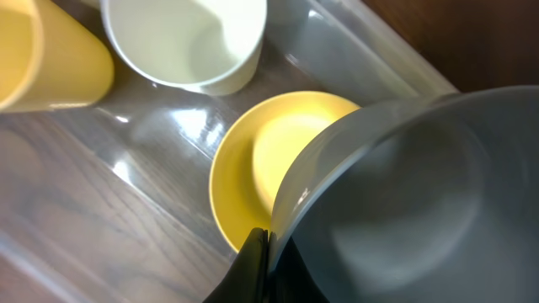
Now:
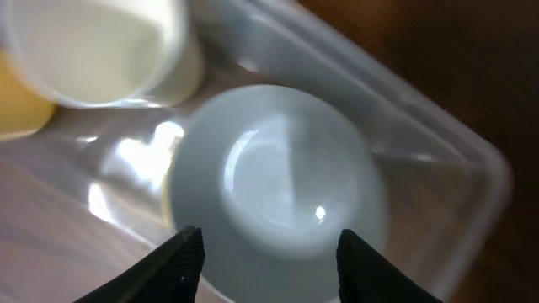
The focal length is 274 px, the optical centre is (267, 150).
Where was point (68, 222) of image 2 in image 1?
[106, 190]
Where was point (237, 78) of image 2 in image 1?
[287, 79]
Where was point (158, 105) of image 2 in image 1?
[209, 93]
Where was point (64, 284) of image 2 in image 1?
[93, 247]
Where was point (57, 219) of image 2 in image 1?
[96, 186]
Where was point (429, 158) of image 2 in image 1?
hidden
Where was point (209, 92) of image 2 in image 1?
[258, 87]
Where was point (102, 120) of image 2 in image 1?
[153, 99]
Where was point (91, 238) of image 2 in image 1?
[124, 209]
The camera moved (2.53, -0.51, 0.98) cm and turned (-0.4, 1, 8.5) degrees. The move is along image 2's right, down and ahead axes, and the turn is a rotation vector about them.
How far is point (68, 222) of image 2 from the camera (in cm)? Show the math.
Same point in image 1: (106, 190)
Lens distortion: small
Corrected for the turn = (106, 190) rotated by (0.4, -1, -8.5) degrees = (107, 212)
Shift in x = 107 − 68 = 39 px
Pixels from centre = 107 − 267 = -160 px
Depth = (focal length × move right − pixels from centre × move ahead) ÷ shift = (274 × 2.53 − (-160) × 0.98) ÷ 39 = (693.22 − (-156.8)) ÷ 39 = 850.02 ÷ 39 = 21.8 cm
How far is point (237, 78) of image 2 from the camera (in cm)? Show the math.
Same point in image 1: (287, 79)
Lens distortion: small
Corrected for the turn = (287, 79) rotated by (0.4, -1, -8.5) degrees = (271, 75)
Shift in x = 271 − 237 = 34 px
Pixels from centre = 271 − 267 = 4 px
Depth = (focal length × move right − pixels from centre × move ahead) ÷ shift = (274 × 2.53 − 4 × 0.98) ÷ 34 = (693.22 − 3.92) ÷ 34 = 689.3 ÷ 34 = 20.3 cm
